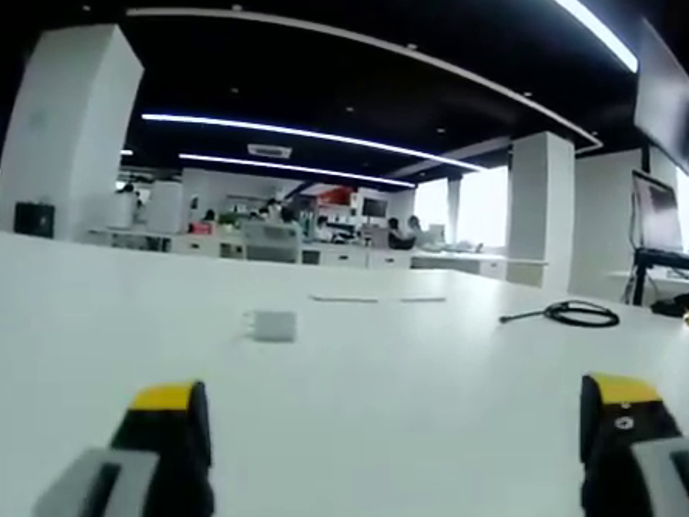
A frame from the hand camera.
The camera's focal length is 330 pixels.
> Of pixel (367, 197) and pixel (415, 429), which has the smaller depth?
pixel (415, 429)
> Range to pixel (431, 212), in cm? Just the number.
614
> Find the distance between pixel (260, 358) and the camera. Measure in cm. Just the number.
31
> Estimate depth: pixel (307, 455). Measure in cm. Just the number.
17
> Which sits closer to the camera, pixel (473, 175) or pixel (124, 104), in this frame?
pixel (124, 104)
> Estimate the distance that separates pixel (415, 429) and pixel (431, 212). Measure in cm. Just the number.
624
